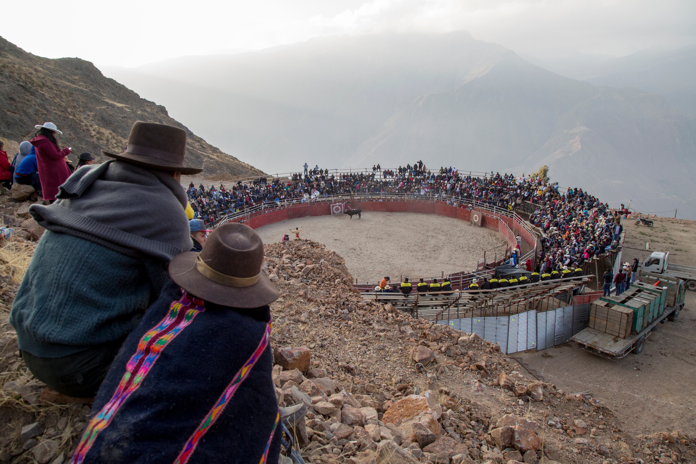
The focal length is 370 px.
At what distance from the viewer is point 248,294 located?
196cm

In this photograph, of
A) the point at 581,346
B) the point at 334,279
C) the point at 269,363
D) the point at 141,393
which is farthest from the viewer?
the point at 581,346

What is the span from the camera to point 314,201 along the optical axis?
33625 millimetres

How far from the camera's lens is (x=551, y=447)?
511cm

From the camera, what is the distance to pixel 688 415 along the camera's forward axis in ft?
33.1

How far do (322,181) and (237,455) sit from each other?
3516cm

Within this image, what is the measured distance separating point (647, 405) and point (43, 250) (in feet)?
46.1

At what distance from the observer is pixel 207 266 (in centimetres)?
193

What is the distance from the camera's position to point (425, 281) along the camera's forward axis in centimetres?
1773

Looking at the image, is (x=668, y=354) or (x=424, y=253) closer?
(x=668, y=354)

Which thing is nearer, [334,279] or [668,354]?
[334,279]

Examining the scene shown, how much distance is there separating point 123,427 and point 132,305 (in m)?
0.76

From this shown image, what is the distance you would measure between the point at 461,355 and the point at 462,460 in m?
4.02

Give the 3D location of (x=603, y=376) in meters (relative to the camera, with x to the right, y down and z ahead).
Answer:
(8.18, 4.63, 11.91)

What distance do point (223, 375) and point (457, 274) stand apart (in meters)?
17.1

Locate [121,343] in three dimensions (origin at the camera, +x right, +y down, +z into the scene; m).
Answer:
(-1.31, 0.64, 2.14)

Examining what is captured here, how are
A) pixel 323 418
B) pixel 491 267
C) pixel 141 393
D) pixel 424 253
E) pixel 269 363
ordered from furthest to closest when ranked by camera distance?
1. pixel 424 253
2. pixel 491 267
3. pixel 323 418
4. pixel 269 363
5. pixel 141 393

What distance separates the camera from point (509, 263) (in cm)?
1892

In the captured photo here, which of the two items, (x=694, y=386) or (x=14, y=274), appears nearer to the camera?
(x=14, y=274)

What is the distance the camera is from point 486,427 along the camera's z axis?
16.7ft

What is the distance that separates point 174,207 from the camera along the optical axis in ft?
7.50

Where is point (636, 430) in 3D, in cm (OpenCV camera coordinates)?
(722, 496, 930)

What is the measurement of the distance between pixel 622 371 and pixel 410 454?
1263cm
